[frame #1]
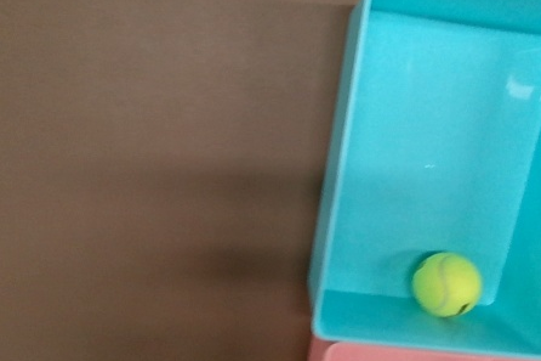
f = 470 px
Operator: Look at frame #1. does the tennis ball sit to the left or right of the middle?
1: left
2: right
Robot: 2
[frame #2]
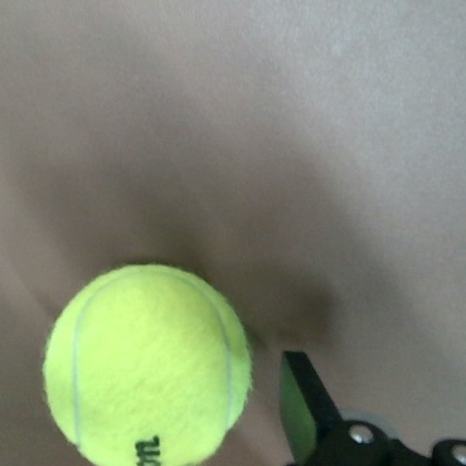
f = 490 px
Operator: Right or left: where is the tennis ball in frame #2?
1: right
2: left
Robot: 2
